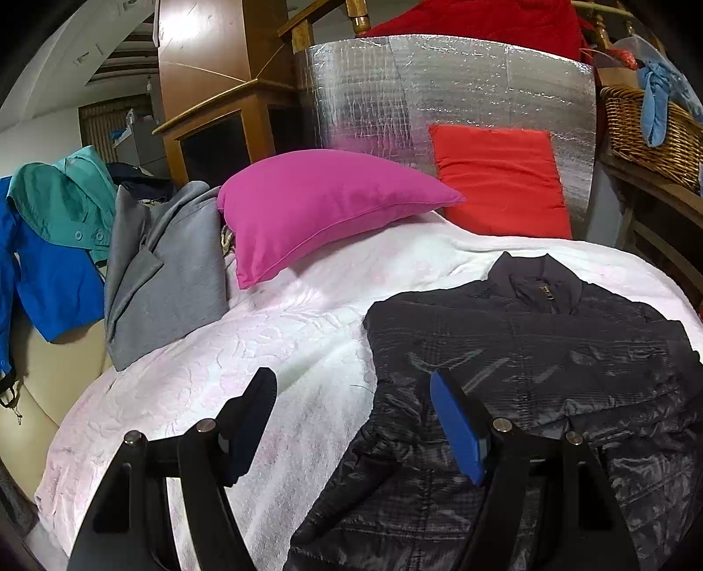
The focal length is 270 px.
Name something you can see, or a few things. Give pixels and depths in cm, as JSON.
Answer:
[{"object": "white bedspread", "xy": [264, 352], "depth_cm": 35.3}, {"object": "silver foil panel", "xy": [396, 88], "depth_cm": 64.1}]

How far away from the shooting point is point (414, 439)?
0.18 meters

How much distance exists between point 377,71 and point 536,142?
542 millimetres

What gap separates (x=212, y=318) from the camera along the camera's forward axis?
43.4 cm

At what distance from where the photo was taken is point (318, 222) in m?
0.37

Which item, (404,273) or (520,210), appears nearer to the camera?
(404,273)

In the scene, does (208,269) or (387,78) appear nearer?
(208,269)

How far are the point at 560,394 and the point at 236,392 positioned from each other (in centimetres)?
34.6

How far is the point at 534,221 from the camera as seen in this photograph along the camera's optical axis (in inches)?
22.19

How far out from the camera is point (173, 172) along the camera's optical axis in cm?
73.8

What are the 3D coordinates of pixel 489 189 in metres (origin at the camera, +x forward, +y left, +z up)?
(0.601, -0.363, 0.295)

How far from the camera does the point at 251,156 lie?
68.0cm

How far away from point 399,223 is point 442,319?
0.833 ft

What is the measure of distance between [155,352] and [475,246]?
0.64 m

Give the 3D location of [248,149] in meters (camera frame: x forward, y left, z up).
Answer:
(0.667, 0.305, 0.449)

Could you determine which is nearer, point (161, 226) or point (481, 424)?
point (481, 424)

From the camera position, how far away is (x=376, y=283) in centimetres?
45.1

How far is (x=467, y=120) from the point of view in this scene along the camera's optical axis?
2.131 feet
